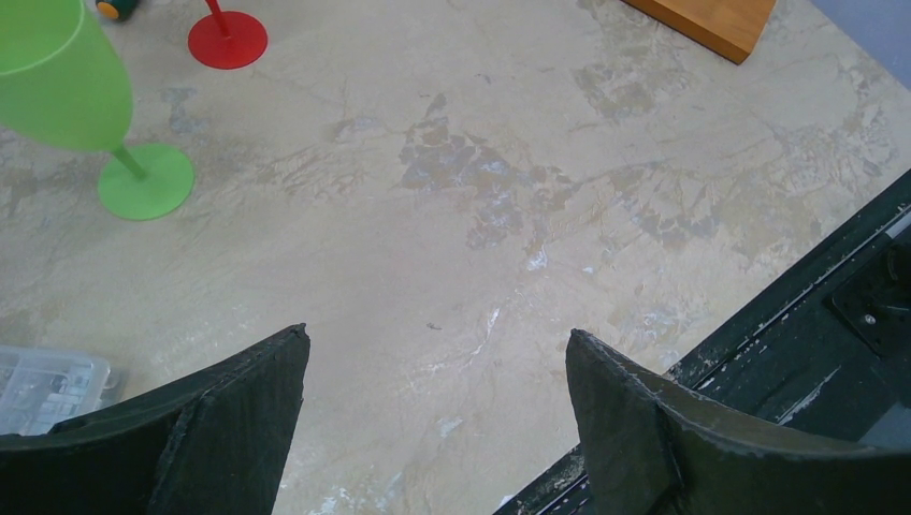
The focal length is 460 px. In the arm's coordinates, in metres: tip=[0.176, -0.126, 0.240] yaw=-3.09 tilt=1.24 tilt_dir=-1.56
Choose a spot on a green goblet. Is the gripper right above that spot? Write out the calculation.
Green goblet: pixel (64, 81)
Spot straight below the gripper: (415, 406)
Gap right in the picture ≈ -0.201 m
Gap up in the picture ≈ 0.153 m
Picture right, in the arm's axes = (cos(yaw), sin(yaw)) = (cos(-3.09), sin(-3.09)) = (-0.999, -0.052)
Picture up, in the arm's axes = (-sin(yaw), cos(yaw)) = (0.052, -0.999)
Move = gap right × picture right + gap up × picture up = -0.201 × (-0.999, -0.052) + 0.153 × (0.052, -0.999) = (0.209, -0.142) m
New position = tip + move = (0.176, -0.126) + (0.209, -0.142) = (0.385, -0.268) m
Length of the move = √(0.209² + (-0.142)²) = 0.253 m
Lined up (within 0.02 m)? 0.253 ≥ 0.02, so no
